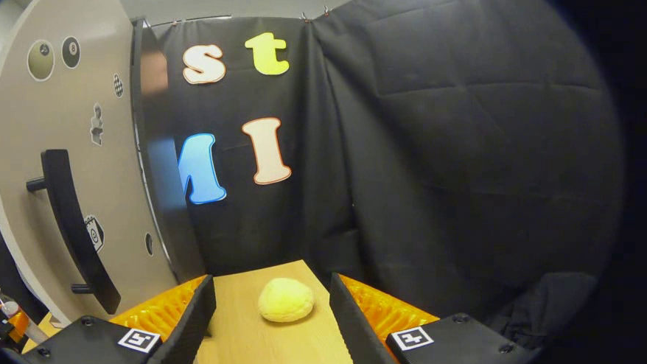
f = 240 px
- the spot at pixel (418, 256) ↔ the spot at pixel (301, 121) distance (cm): 79.6
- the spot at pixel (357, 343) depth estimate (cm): 8.7
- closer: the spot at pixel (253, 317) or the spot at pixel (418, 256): spot at pixel (253, 317)
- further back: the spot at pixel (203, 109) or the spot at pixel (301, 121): spot at pixel (301, 121)
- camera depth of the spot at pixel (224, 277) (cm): 86.6
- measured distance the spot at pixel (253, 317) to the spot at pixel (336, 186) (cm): 66.2
